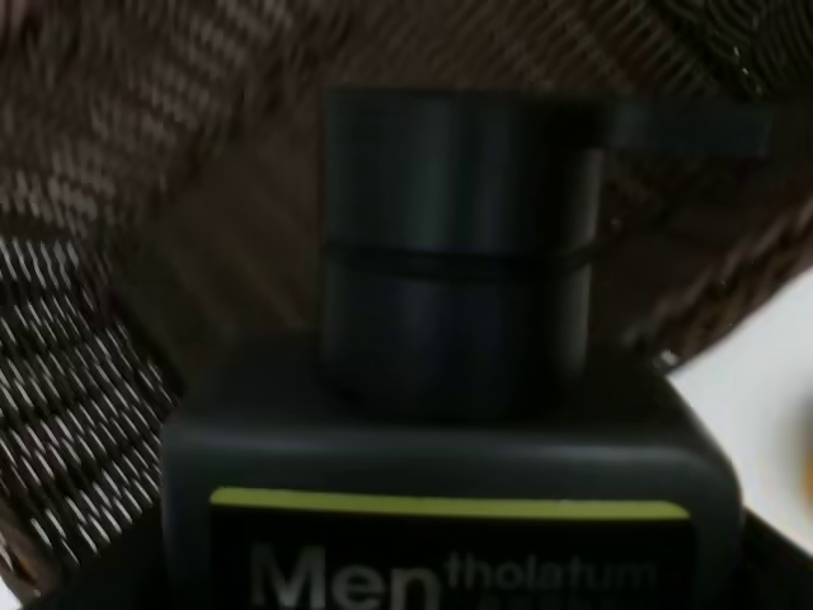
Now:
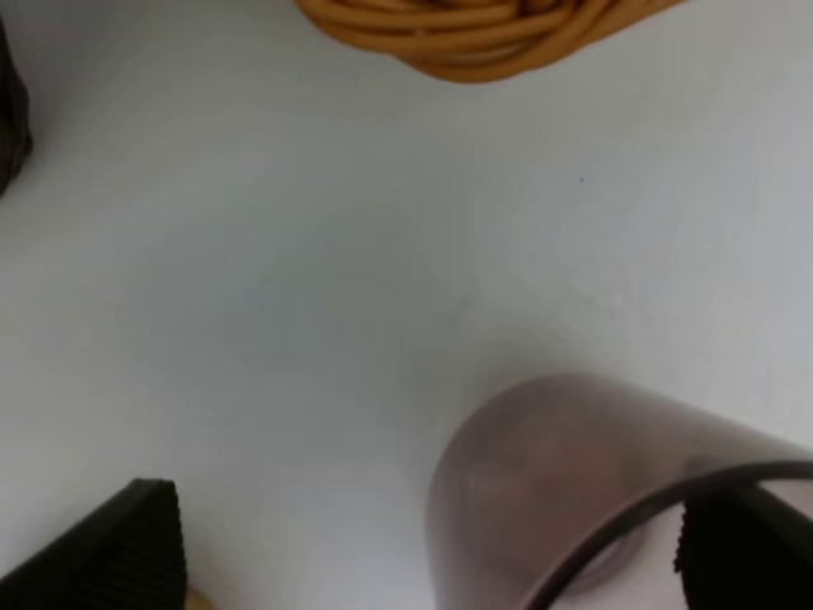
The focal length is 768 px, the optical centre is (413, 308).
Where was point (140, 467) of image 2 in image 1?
out of view
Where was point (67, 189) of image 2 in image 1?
out of view
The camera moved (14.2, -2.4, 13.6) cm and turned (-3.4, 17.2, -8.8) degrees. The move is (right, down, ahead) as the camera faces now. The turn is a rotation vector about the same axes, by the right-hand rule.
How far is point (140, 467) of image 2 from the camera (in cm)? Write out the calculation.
Match in image 1: out of view, so can't triangulate
Estimated depth ≈ 15.6 cm
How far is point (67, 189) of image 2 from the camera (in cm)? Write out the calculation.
Match in image 1: out of view, so can't triangulate
Estimated depth ≈ 15.0 cm
